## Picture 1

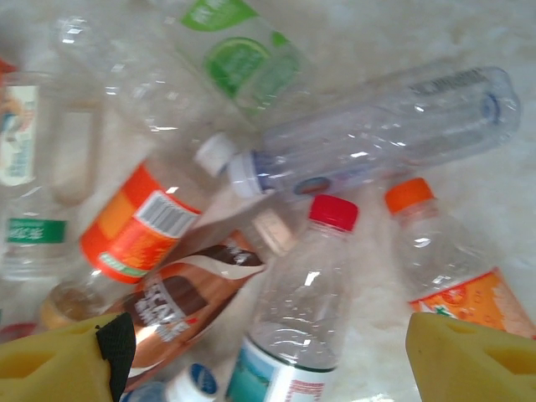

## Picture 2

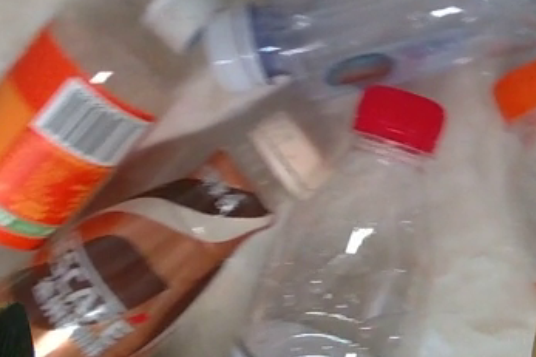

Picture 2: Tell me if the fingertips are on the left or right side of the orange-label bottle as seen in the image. right
